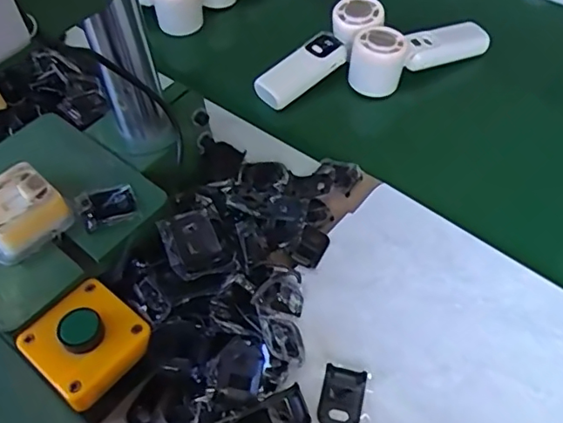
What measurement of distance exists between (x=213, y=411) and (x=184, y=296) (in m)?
0.079

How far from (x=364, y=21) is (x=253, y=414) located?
41.5 cm

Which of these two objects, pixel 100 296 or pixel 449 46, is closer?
pixel 100 296

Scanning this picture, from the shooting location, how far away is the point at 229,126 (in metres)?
0.563

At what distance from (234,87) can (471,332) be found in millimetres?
527

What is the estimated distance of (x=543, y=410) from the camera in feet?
1.253

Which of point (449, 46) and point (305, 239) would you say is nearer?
point (305, 239)

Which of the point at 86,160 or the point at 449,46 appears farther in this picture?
the point at 449,46

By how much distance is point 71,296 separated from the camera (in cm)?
40.2

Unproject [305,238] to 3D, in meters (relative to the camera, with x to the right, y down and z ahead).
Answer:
(0.020, 0.023, 0.463)

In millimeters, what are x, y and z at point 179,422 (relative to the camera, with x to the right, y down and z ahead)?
(-69, 142, 377)

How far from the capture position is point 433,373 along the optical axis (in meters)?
0.403

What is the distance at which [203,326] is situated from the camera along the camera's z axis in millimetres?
389

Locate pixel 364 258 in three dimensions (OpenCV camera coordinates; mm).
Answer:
(69, 39, 460)

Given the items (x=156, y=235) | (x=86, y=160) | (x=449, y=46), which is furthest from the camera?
(x=449, y=46)

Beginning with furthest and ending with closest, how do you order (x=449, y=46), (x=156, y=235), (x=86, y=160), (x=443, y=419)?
(x=449, y=46) > (x=86, y=160) > (x=156, y=235) > (x=443, y=419)

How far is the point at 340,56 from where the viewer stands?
1.940 feet

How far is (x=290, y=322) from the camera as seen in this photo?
1.353 ft

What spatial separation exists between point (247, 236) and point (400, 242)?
0.420 feet

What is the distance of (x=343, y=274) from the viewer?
451 millimetres

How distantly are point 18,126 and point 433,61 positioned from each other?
1.410ft

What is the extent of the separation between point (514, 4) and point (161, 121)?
57.7cm

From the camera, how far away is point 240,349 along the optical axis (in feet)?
1.286
